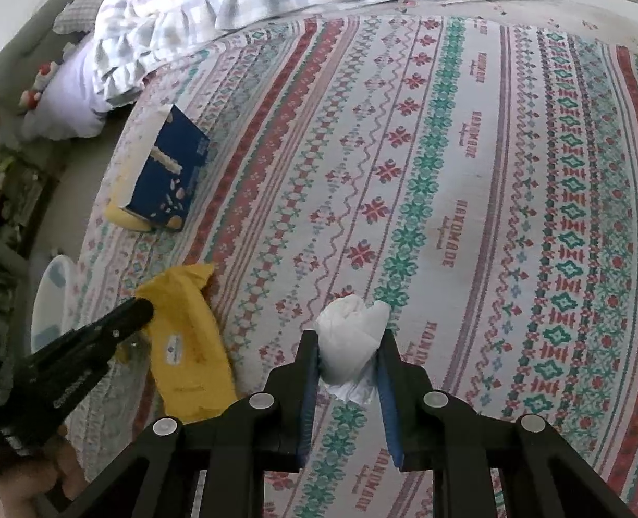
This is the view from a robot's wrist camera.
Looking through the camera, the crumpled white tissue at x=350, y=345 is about 10.7 cm away.
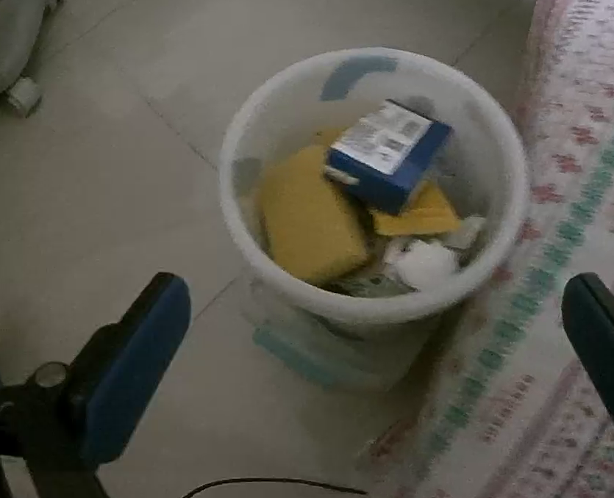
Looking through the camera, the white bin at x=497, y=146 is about 26.3 cm away.
